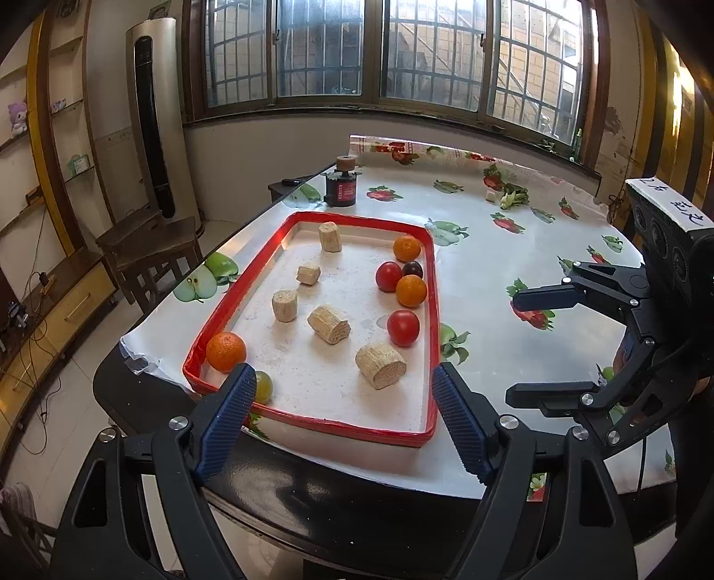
- What is the depth value of the spot at pixel x=121, y=369?
- 8.2 inches
- Tell which is farther away: the spot at pixel x=389, y=58 or the spot at pixel x=516, y=298.
- the spot at pixel x=389, y=58
- Does the spot at pixel x=561, y=296 lie farther from the camera than the spot at pixel x=401, y=95? (yes/no)
- no
- Order the spot at pixel x=386, y=126 and the spot at pixel x=292, y=158 by distance to the camera: which is closest?
- the spot at pixel x=386, y=126
- How far apart are the spot at pixel x=516, y=298 and the spot at pixel x=386, y=126 in real space, point to point?
- 56.4 inches
- Straight-line distance, the spot at pixel x=389, y=58 to the spot at pixel x=292, y=158?
- 34.9 inches
